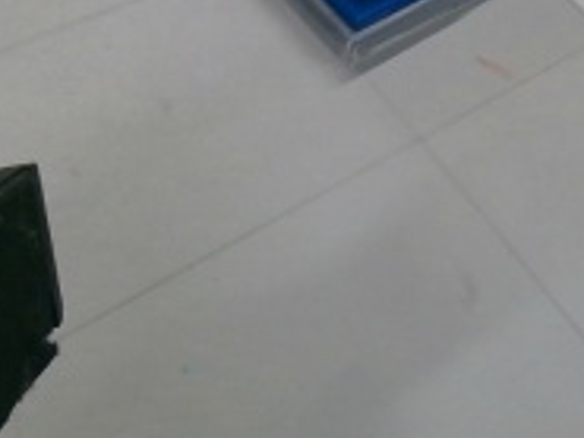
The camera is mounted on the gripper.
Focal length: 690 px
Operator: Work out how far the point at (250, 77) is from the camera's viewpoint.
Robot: Somewhere near 0.221 metres.
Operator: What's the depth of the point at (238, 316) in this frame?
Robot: It's 0.183 metres away.
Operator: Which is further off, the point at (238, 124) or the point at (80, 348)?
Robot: The point at (238, 124) is deeper.
